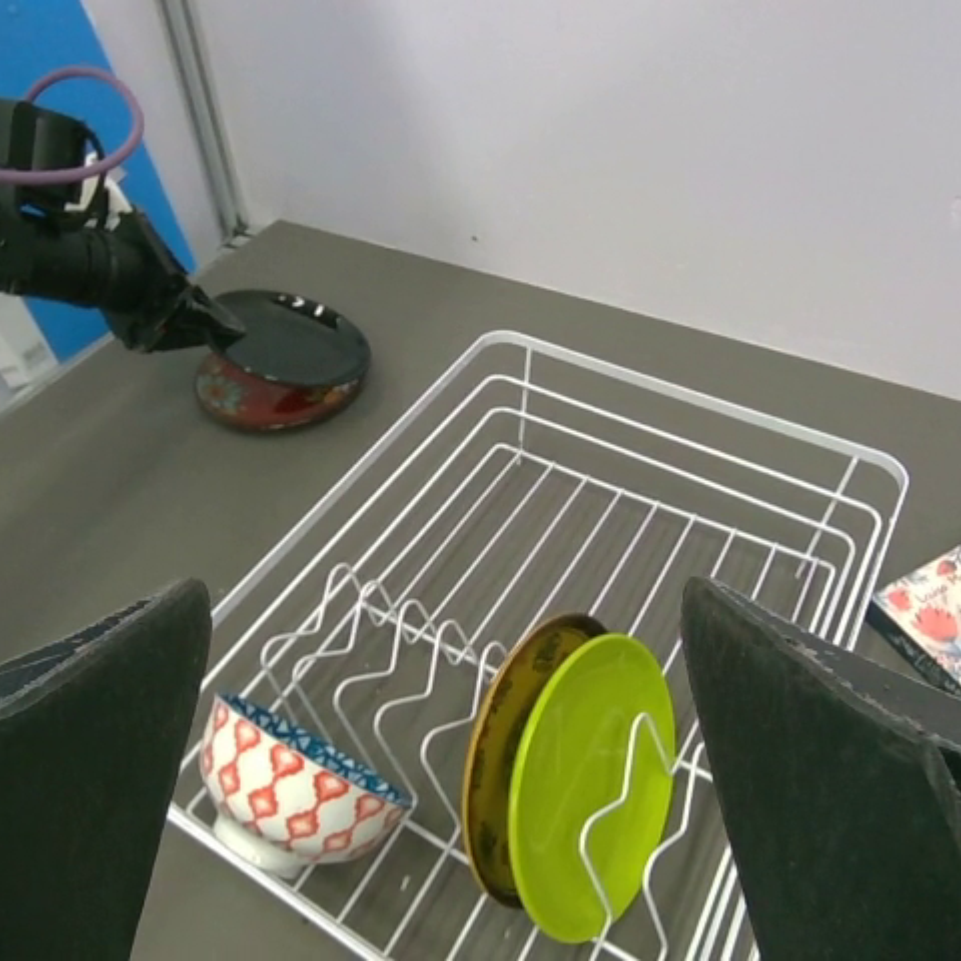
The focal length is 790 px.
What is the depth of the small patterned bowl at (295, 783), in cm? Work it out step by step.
True size ≈ 9.3 cm
Edges: (201, 751), (369, 849)
Size in the image = √((369 - 201)² + (849 - 751)²) = 194 px
Distance = focal length × true size / size in the image = 790 × 9.3 / 194 = 37.9 cm
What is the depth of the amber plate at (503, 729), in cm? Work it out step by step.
True size ≈ 12.8 cm
Edges: (478, 879), (557, 617)
Size in the image = √((557 - 478)² + (879 - 617)²) = 274 px
Distance = focal length × true size / size in the image = 790 × 12.8 / 274 = 36.9 cm
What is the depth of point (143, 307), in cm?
60.3
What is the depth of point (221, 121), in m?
0.918
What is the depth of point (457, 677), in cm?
52.3
